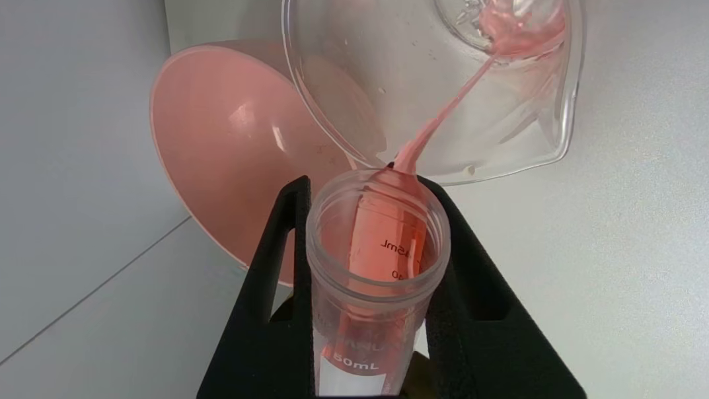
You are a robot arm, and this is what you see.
Compared with the spot at pixel <218, 67>, is the spot at pixel <369, 310> farther from the camera? no
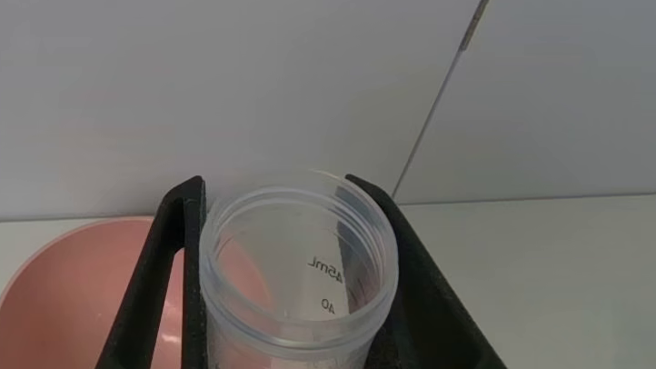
Compared with the spot at pixel <427, 71>, is the spot at pixel <625, 270> farther from the camera? yes
